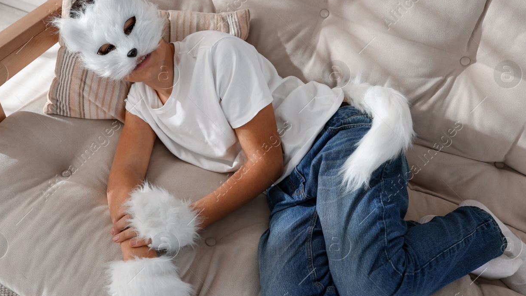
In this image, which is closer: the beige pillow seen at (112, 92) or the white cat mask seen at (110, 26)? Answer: the white cat mask
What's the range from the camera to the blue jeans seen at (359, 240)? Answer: 104 cm
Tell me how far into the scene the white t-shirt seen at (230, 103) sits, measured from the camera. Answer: 118 cm
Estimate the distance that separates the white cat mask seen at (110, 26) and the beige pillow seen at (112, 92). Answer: 26 cm
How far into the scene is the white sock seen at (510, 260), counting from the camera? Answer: 108 cm
